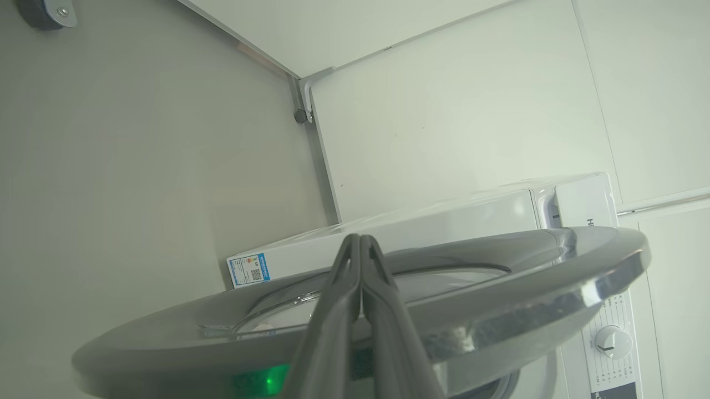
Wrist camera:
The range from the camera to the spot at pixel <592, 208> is 0.372 metres.
